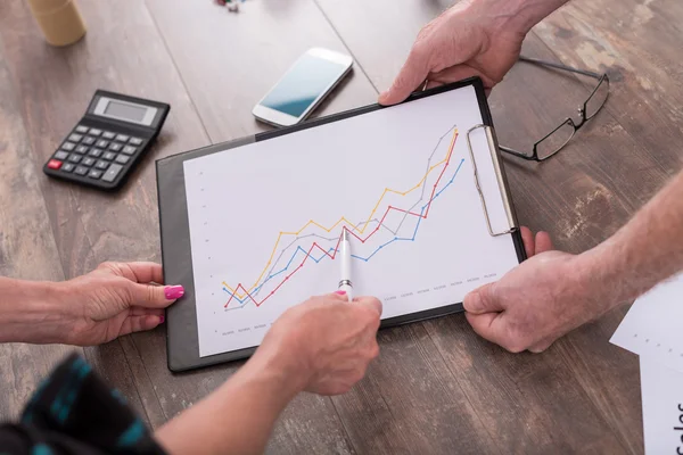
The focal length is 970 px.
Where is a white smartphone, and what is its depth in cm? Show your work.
Pixel: (303, 87)
Edges: (263, 121), (342, 54)
Size in pixels = √((342 − 263)² + (121 − 54)²) = 104 px
Actual size ≈ 11.3 cm
Depth = focal length × actual size ÷ size in pixels = 970 × 11.3 ÷ 104 = 105.4 cm
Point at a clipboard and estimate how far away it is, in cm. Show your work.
Pixel: (183, 245)
Edges: (166, 272), (498, 152)
Size in pixels = √((498 − 166)² + (272 − 152)²) = 353 px
Actual size ≈ 35.0 cm
Depth = focal length × actual size ÷ size in pixels = 970 × 35.0 ÷ 353 = 96.2 cm
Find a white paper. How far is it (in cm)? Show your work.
Pixel: (335, 195)
Edges: (194, 258), (494, 176)
Size in pixels = √((494 − 194)² + (258 − 176)²) = 311 px
Actual size ≈ 30.1 cm
Depth = focal length × actual size ÷ size in pixels = 970 × 30.1 ÷ 311 = 93.9 cm
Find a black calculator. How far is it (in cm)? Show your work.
Pixel: (107, 140)
Edges: (57, 178), (157, 101)
Size in pixels = √((157 − 57)² + (178 − 101)²) = 126 px
Actual size ≈ 13.9 cm
Depth = focal length × actual size ÷ size in pixels = 970 × 13.9 ÷ 126 = 107.0 cm
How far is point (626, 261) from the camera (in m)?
0.799
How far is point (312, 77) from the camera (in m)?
1.068
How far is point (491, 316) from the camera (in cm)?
86.9
